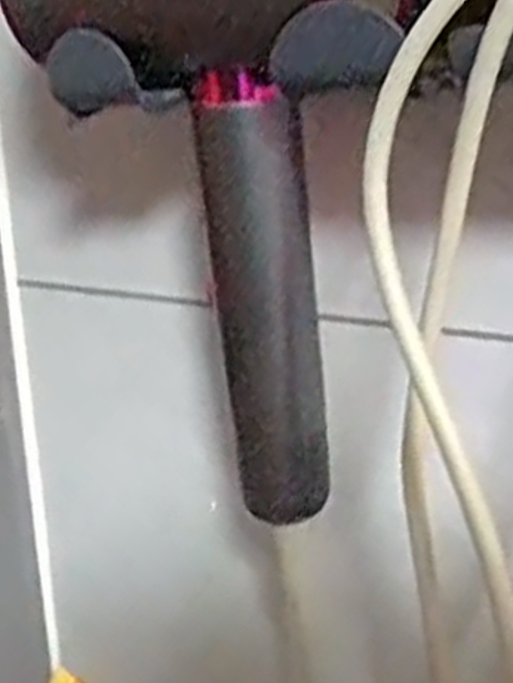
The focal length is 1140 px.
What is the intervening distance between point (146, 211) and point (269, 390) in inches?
4.22

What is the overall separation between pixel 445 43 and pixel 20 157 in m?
0.242

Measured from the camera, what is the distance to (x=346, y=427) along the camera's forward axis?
45.3 centimetres

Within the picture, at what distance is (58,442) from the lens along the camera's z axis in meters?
0.540

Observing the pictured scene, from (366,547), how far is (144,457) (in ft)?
0.378

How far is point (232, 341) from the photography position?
1.349 feet

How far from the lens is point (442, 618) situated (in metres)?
0.373

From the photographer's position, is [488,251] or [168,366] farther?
[168,366]

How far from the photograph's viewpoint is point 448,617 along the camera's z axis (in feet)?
1.219

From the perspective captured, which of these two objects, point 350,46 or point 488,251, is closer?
point 350,46

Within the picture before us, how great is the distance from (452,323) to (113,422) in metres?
0.174

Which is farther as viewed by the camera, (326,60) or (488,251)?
(488,251)

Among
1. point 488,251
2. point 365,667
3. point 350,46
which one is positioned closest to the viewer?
point 350,46

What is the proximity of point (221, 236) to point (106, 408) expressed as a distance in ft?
0.507

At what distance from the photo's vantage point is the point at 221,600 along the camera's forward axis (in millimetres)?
526

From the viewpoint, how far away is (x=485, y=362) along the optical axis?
0.424m

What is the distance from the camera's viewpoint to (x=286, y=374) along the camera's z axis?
40.9cm

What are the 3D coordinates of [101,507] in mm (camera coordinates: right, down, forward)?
(-75, 80, 544)

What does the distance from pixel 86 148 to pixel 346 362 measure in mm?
143

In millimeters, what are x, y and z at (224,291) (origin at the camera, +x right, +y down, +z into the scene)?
(-11, -18, 403)

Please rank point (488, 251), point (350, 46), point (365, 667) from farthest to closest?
point (365, 667), point (488, 251), point (350, 46)

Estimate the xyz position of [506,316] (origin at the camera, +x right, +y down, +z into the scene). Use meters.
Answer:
(0.089, -0.009, 0.413)

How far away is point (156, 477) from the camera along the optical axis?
0.521m
